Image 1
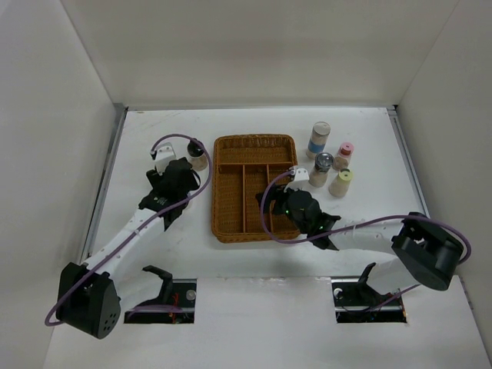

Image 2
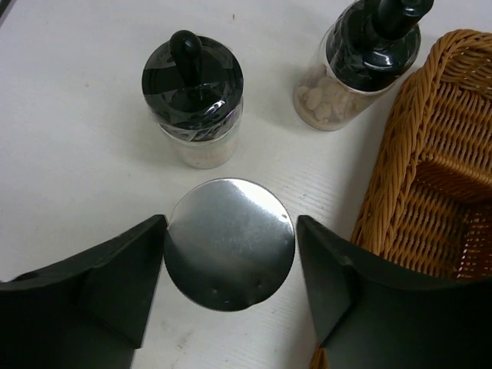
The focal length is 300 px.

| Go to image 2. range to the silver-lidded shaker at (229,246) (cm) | 12.8 |
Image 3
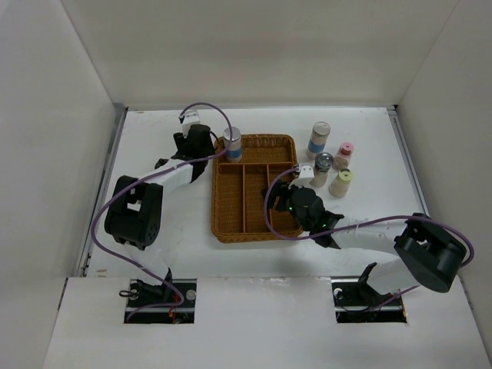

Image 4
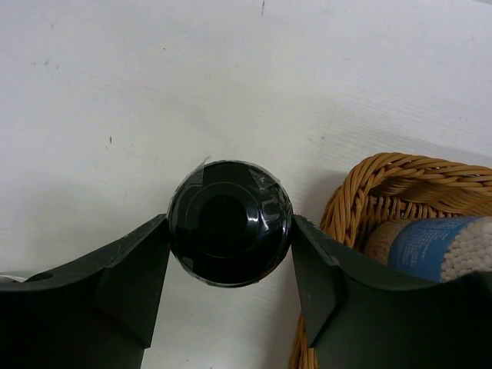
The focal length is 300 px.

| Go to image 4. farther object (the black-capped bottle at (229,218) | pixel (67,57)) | pixel (67,57) |
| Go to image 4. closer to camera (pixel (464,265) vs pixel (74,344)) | pixel (74,344) |
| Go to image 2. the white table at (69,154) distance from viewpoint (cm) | 27.9 |
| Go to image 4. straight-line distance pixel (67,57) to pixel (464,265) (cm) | 31.8 |
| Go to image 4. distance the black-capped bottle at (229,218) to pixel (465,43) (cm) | 29.3 |
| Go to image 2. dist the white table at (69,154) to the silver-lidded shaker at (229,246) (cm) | 22.4 |
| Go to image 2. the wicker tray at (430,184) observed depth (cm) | 27.4 |
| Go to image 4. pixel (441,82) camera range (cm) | 26.3 |
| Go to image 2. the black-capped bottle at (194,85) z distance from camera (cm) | 17.5 |
